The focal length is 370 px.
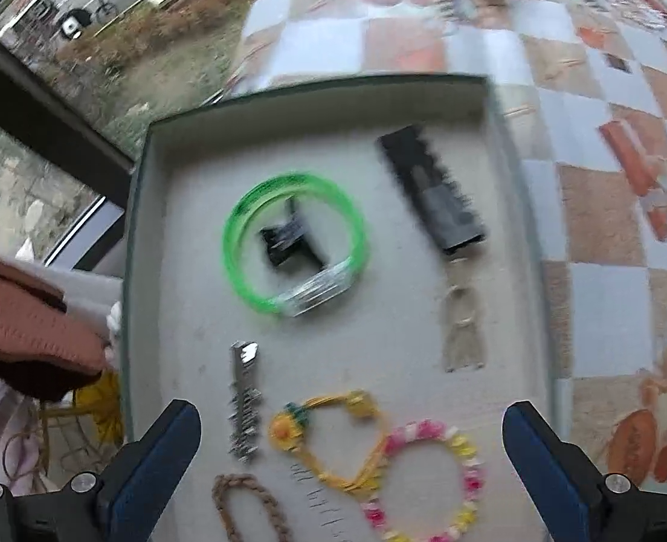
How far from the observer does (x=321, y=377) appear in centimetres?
18.5

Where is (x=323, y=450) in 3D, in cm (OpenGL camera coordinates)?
(-0.6, -9.1, -17.5)

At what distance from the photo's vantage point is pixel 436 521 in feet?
0.517

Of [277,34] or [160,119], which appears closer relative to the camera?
[160,119]

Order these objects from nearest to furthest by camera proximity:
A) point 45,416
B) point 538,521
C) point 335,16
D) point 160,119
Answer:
point 538,521
point 160,119
point 335,16
point 45,416

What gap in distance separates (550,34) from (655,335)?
0.825ft

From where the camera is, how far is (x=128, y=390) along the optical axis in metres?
0.169

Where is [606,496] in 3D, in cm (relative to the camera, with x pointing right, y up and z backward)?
(5.8, -4.7, -5.2)

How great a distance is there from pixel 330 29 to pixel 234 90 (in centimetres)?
8.9

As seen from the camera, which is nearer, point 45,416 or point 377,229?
point 377,229

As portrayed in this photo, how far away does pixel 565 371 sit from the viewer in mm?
171

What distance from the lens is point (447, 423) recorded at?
0.559 feet

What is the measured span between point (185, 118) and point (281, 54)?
9.8cm

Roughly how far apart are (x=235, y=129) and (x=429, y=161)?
121 mm

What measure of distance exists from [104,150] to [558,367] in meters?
0.713

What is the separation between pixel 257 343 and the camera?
19.4 cm

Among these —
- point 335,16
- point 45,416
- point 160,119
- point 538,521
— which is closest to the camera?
point 538,521

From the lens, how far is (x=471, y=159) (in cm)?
20.4

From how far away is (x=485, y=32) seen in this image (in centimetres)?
23.6

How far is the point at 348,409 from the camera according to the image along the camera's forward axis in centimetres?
17.6

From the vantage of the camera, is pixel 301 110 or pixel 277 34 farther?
pixel 277 34

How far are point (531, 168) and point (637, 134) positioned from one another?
0.113m

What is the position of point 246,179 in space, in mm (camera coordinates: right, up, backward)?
(-53, 56, -220)
